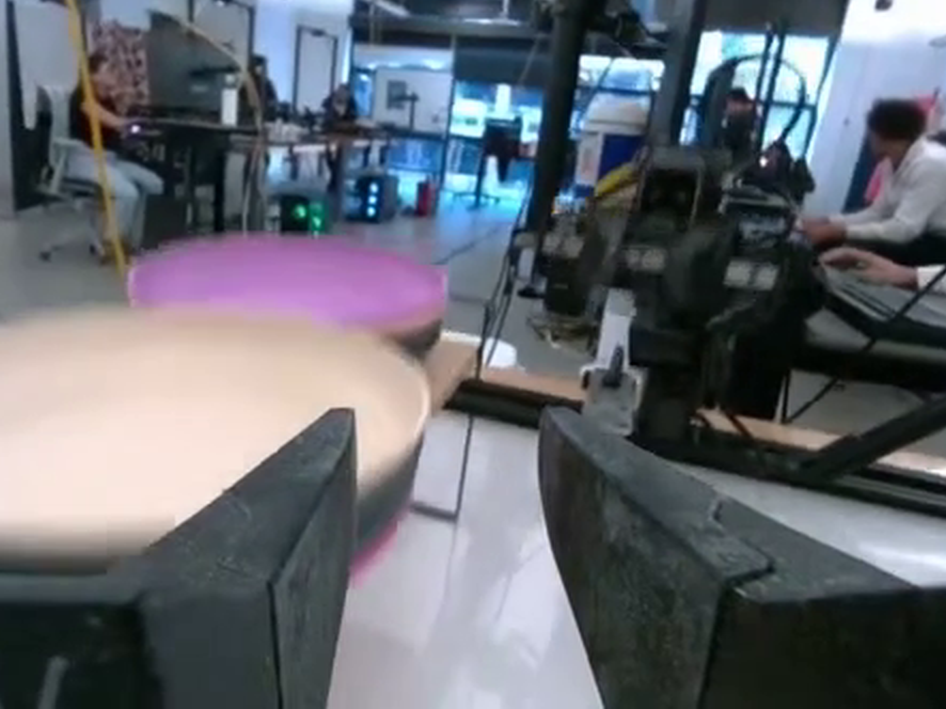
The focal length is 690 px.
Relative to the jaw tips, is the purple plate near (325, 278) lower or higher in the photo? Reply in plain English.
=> The purple plate near (325, 278) is higher in the photo.
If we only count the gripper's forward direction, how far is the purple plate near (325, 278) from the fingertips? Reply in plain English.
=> The fingertips would come level with the purple plate near (325, 278) after a forward move of 36.4 centimetres.
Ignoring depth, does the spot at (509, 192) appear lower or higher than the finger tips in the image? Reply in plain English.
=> The spot at (509, 192) is higher in the image.
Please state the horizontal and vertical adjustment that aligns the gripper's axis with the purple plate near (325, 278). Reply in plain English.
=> The alignment correction needed for the purple plate near (325, 278) in the gripper frame is 5.3 centimetres to the left and 7.4 centimetres down.
